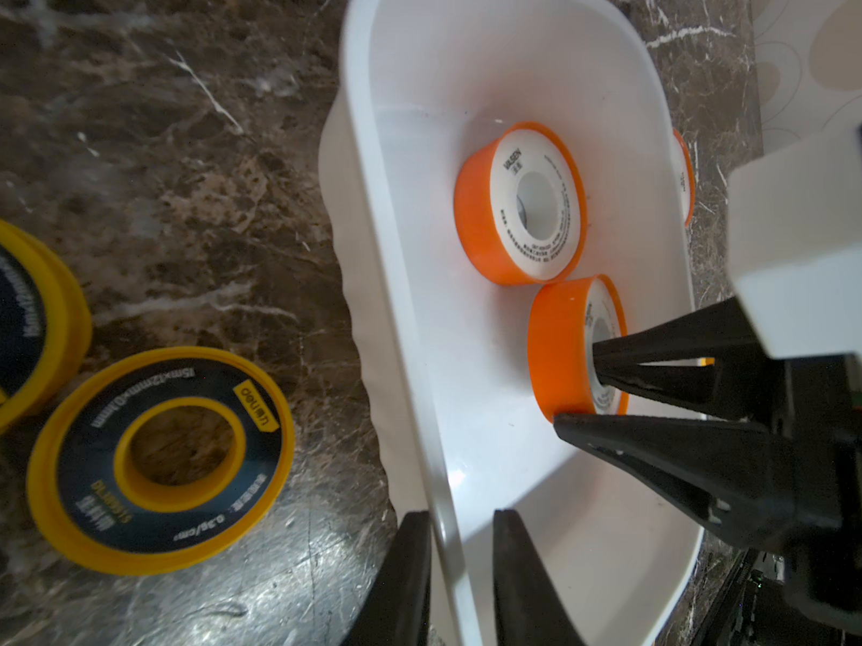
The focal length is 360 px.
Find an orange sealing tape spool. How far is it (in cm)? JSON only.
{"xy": [560, 353], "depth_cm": 15.7}
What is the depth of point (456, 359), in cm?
17.2
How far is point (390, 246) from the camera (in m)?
0.08
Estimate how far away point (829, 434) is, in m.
0.10
